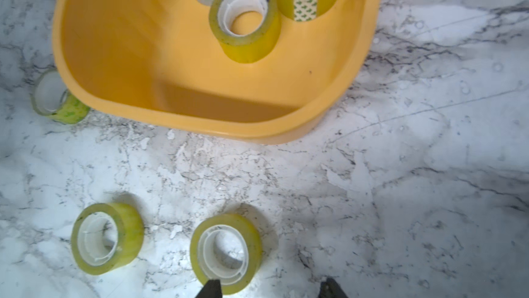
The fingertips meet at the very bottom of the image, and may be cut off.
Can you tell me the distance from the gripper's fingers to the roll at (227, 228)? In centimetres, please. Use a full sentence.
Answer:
The roll at (227, 228) is located 5.5 cm from the end effector's fingertips.
